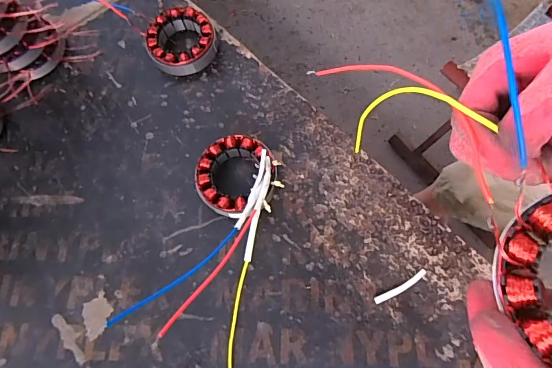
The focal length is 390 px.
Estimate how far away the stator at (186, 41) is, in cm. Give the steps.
Opposite edges: (145, 41), (218, 41)
True span ≈ 9.5 cm
Span in the image = 218 − 145 = 73 px
Depth = focal length × true span ÷ span in the image = 390 × 9.5 ÷ 73 = 50.8 cm
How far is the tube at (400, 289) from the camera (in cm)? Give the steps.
Opposite edges: (374, 303), (426, 272)
True span ≈ 6.3 cm
Span in the image = √((426 − 374)² + (303 − 272)²) = 61 px
Depth = focal length × true span ÷ span in the image = 390 × 6.3 ÷ 61 = 40.3 cm
